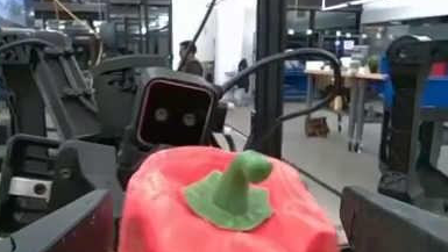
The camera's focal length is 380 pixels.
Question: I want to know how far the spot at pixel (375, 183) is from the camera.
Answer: It's about 348 cm away.

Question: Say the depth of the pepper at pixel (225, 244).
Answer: Roughly 9 cm from the viewpoint.

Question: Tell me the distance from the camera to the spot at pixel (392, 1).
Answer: About 570 cm.

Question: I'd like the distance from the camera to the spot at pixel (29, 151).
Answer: Around 20 cm.

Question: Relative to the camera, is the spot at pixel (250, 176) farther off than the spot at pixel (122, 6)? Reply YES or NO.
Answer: NO

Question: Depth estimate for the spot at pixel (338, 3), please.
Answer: It's about 578 cm away.

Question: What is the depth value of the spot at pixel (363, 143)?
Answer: Roughly 461 cm.

